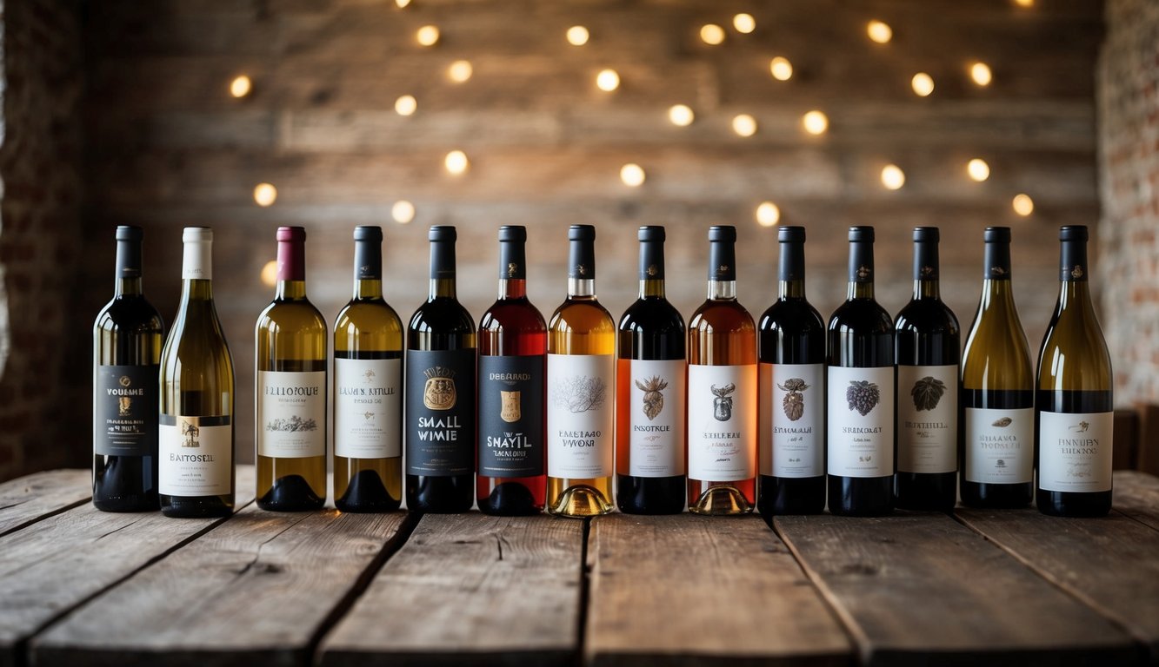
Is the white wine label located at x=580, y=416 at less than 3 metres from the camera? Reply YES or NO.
YES
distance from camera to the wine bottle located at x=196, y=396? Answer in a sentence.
The estimated depth of the wine bottle located at x=196, y=396 from the camera is 1.62 metres.
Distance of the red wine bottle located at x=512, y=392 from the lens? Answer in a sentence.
The red wine bottle located at x=512, y=392 sits 1.60 metres from the camera.
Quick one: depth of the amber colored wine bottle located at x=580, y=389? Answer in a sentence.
The z-distance from the camera to the amber colored wine bottle located at x=580, y=389 is 1.58 metres.
